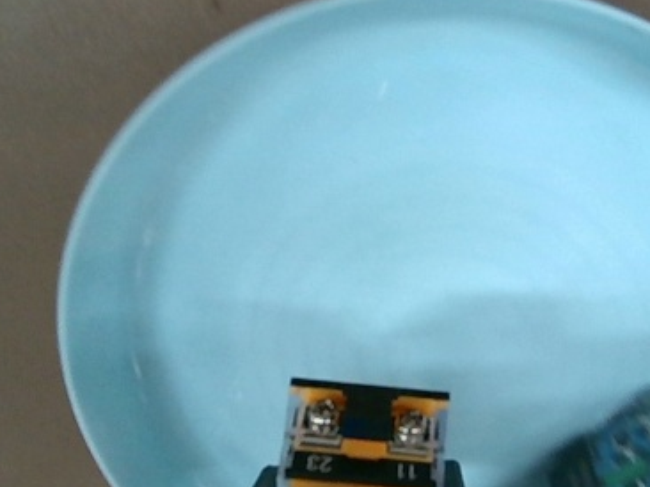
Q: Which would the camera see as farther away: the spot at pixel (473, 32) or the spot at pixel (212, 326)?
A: The spot at pixel (212, 326).
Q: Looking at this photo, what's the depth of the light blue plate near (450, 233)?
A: About 16.0 cm.
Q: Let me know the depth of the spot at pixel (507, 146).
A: About 14.9 cm.
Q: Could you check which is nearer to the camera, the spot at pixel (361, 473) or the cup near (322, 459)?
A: Not found.
